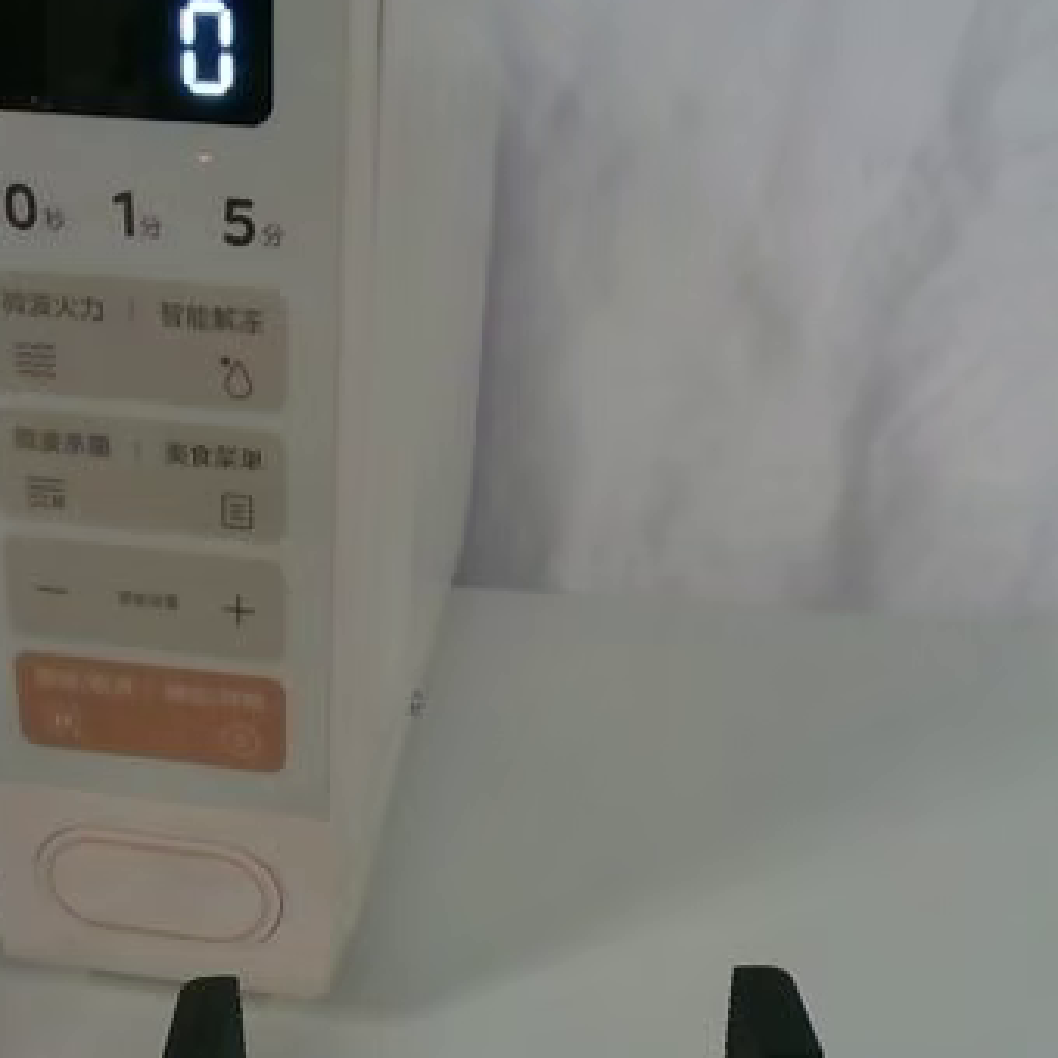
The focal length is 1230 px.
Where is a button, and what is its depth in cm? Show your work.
Pixel: (157, 891)
Edge pixels: (39, 873), (281, 900)
Apparent size = √((281 − 39)² + (900 − 873)²) = 244 px
Real size ≈ 5.7 cm
Distance = focal length × real size ÷ apparent size = 1230 × 5.7 ÷ 244 = 28.7 cm
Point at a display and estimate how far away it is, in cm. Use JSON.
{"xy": [122, 42], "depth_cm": 20.5}
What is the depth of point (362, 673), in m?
0.262
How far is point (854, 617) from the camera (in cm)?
53.1
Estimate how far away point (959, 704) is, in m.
0.468
